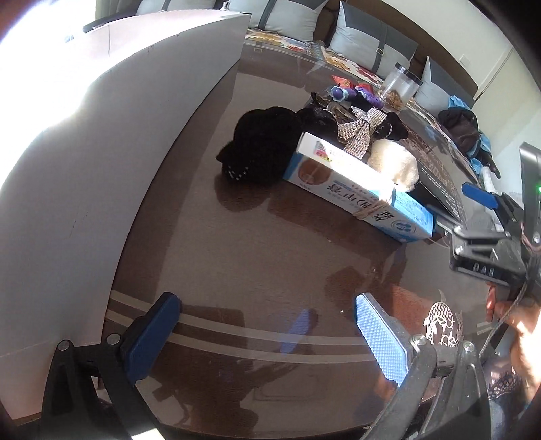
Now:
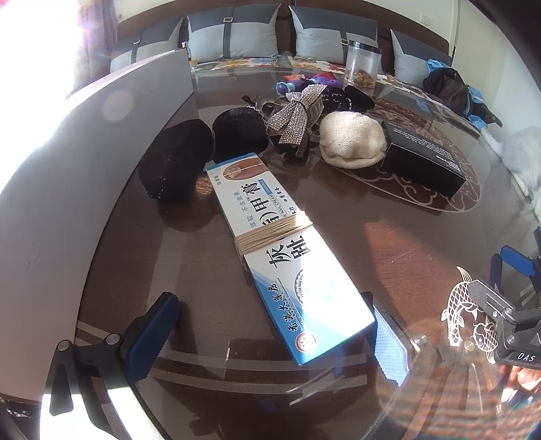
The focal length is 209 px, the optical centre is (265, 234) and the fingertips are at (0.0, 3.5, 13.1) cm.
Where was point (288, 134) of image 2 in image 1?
[353, 146]
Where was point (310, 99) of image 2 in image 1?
[375, 123]
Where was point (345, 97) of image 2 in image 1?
[388, 122]
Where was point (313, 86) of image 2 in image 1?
[376, 111]
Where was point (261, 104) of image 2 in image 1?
[330, 108]
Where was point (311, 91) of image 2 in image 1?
[376, 116]
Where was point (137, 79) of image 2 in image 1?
[204, 36]
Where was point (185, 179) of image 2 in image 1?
[270, 165]
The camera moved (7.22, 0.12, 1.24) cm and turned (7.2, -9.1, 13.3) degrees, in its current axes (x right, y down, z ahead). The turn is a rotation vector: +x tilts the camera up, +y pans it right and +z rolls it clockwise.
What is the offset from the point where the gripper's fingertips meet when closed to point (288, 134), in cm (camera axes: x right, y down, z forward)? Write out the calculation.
In image 1: (353, 146)
Lens distortion: too large to triangulate
Depth by eye: about 15.5 cm
Right of the camera: about 1.9 cm
Down from the camera: about -8.1 cm
From the fingertips = (right, down, depth) - fingertips = (1.9, -8.1, 15.5) - (0.0, 3.5, 13.1) = (1.9, -11.6, 2.4) cm
If I closed now, would that point be between the fingertips? no
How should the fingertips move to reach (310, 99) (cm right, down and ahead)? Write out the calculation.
In image 1: (375, 123)
Lens distortion: too large to triangulate
Depth by eye: about 15.7 cm
Right of the camera: about 4.2 cm
Down from the camera: about -12.3 cm
From the fingertips = (right, down, depth) - fingertips = (4.2, -12.3, 15.7) - (0.0, 3.5, 13.1) = (4.2, -15.8, 2.6) cm
If I closed now, would that point be between the fingertips? no
